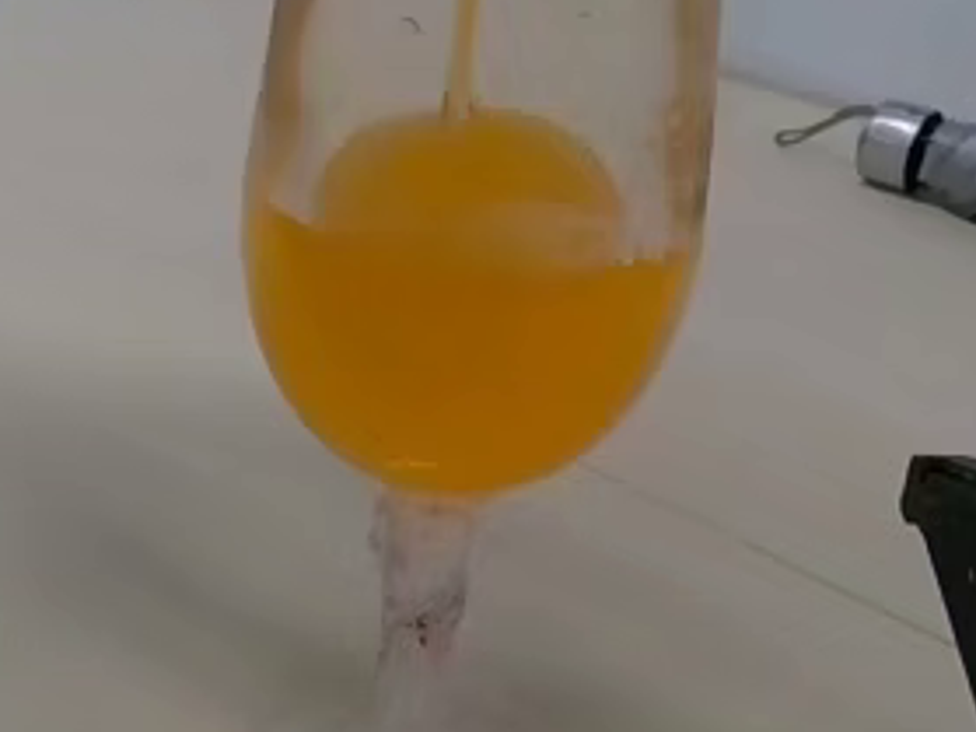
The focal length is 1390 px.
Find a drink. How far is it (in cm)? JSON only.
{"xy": [460, 327], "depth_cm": 18.7}
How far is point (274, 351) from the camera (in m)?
0.209
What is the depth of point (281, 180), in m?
0.197
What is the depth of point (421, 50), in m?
0.178
